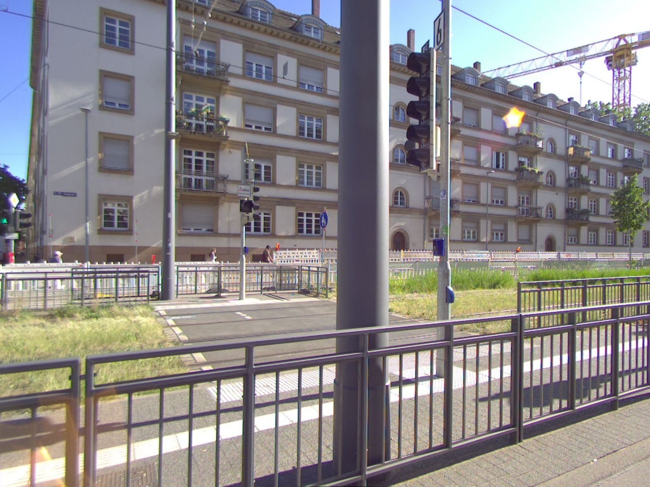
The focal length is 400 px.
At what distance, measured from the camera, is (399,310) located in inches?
383

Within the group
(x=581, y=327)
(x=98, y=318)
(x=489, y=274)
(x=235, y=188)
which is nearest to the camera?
(x=581, y=327)

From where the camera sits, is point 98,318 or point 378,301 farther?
point 378,301

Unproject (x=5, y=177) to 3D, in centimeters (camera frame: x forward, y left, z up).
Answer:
(4631, 3540, 704)

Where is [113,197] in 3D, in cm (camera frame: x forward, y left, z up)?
(2216, 1134, 240)

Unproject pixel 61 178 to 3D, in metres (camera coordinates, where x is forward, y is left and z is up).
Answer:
(20.96, 13.30, 3.16)

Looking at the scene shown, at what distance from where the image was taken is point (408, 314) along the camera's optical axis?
906cm

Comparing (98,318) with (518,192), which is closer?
(98,318)

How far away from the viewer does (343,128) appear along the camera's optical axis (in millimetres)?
2560

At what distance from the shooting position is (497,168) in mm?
35618

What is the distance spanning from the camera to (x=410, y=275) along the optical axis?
15.4 meters

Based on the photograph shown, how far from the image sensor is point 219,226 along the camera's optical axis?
24.5m

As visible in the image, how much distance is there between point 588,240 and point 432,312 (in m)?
42.4

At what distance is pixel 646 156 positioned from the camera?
4819 cm

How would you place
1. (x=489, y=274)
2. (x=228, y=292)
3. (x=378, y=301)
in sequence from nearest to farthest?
(x=378, y=301) → (x=228, y=292) → (x=489, y=274)

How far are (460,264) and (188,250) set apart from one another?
15212mm

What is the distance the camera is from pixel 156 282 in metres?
14.3

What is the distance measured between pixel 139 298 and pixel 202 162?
45.8 feet

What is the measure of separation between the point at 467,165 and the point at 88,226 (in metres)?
28.1

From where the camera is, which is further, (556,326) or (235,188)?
(235,188)

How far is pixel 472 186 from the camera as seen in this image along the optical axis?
1357 inches

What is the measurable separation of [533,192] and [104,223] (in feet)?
119

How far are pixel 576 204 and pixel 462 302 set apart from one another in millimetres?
38915
